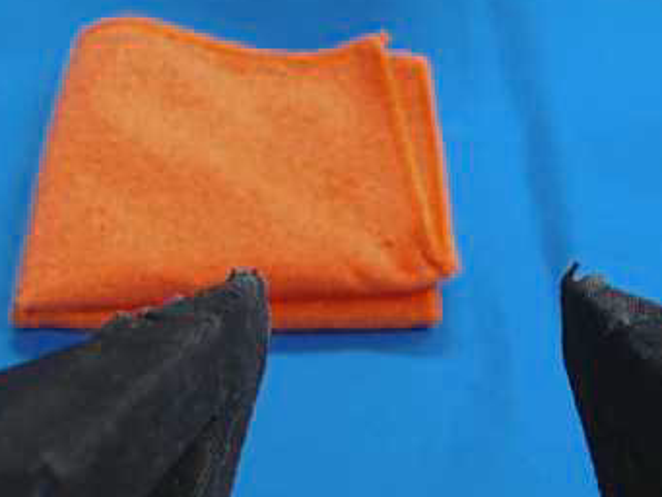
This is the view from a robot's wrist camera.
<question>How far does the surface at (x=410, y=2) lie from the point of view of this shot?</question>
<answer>approximately 22.8 in</answer>
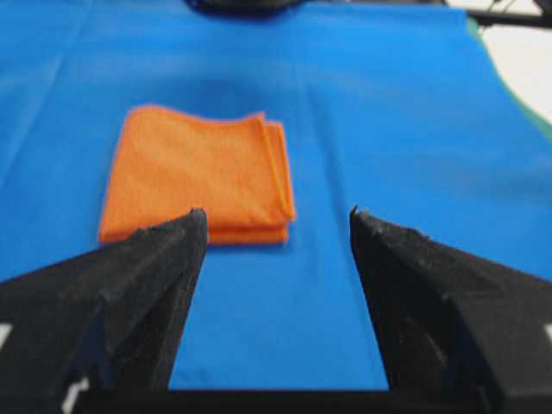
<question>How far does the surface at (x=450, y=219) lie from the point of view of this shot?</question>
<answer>approximately 18.3 in</answer>
